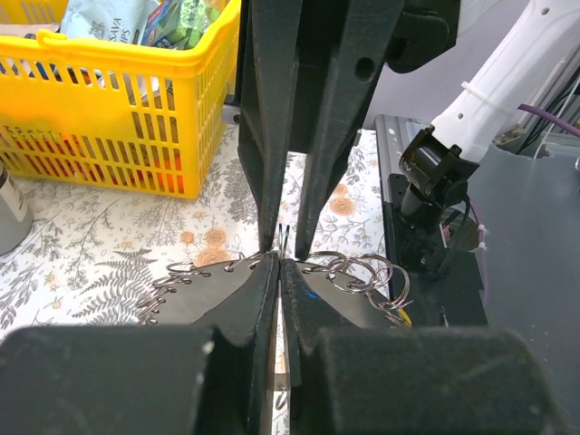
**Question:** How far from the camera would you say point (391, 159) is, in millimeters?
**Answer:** Depth: 655 millimeters.

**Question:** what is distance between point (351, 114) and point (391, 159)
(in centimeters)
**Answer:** I get 54.3 centimeters.

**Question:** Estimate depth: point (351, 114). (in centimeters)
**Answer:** The camera is 14.5 centimeters from point (351, 114).

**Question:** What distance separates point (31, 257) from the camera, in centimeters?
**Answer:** Approximately 45.4 centimeters.

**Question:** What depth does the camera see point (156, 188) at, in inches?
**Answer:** I'd estimate 20.7 inches.

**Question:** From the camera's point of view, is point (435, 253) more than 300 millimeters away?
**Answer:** Yep

